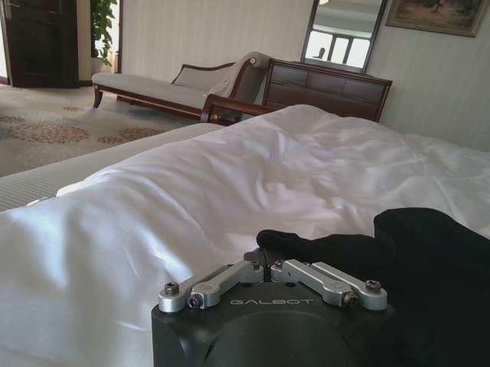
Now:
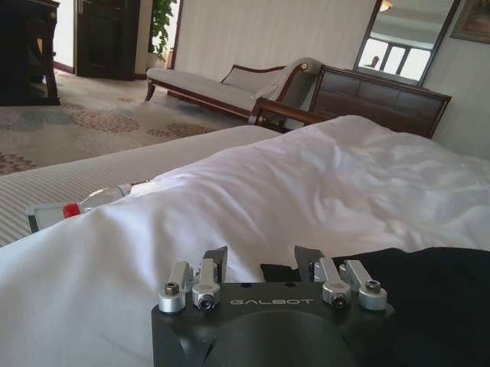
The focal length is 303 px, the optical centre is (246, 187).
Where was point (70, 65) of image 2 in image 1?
[4, 75]
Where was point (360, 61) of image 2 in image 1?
[306, 53]
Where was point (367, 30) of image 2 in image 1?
[310, 23]
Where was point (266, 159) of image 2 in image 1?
[203, 150]
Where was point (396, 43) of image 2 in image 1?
[340, 34]
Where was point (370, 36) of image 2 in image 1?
[314, 28]
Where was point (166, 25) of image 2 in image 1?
[108, 28]
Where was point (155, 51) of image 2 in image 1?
[100, 56]
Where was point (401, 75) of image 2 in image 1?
[347, 64]
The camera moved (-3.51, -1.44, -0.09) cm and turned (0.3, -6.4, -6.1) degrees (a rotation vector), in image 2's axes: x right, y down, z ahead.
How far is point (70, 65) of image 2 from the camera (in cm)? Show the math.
Same point in image 1: (4, 75)
Lens distortion: small
With the camera's turn undone = (4, 75) rotated by (-0.3, 6.4, 6.1) degrees = (67, 64)
Parallax in x = 67 − 70 = -3 px, too small to triangulate
Depth by eye ≈ 382.3 cm
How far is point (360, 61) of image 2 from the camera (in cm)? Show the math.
Same point in image 1: (306, 53)
Lens distortion: small
With the camera's turn undone = (306, 53) rotated by (-0.3, 6.4, 6.1) degrees = (356, 60)
Parallax in x = 356 − 360 = -4 px, too small to triangulate
Depth by eye ≈ 308.1 cm
